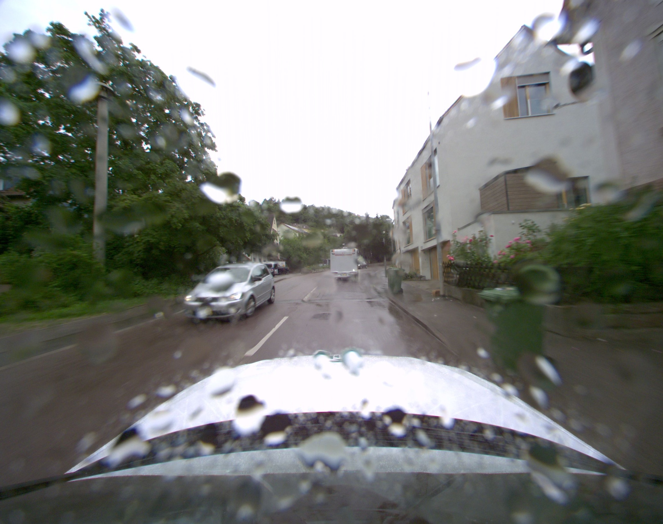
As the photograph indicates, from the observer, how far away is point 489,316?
139 inches

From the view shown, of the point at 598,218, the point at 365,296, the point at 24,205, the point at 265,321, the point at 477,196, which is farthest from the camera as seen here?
the point at 24,205

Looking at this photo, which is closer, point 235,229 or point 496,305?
point 496,305

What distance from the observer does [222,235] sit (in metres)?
12.3

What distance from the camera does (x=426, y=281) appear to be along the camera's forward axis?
15.8 metres

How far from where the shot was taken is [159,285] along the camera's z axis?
11.8 m

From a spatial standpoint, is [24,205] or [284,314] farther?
[24,205]

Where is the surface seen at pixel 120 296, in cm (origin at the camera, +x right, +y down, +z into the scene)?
(-912, 149, 1050)

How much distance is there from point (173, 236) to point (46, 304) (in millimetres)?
4774

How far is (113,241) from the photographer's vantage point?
14.1 m

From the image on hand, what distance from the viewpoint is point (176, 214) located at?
1046cm

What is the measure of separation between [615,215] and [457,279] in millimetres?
4117

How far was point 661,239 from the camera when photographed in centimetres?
410

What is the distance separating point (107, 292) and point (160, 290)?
192cm

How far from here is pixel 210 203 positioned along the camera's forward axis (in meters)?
12.4

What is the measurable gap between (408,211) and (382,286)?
9260mm

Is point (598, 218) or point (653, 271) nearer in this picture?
point (653, 271)

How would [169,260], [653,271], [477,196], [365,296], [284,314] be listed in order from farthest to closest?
[477,196]
[169,260]
[365,296]
[284,314]
[653,271]

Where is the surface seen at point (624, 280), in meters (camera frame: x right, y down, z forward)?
(4.60, 0.31, 3.96)

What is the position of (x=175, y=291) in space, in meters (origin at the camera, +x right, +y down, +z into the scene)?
(-7.63, 1.43, 11.77)

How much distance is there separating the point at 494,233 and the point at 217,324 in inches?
404

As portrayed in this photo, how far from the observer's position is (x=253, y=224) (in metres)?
17.2

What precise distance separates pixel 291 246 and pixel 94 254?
160ft
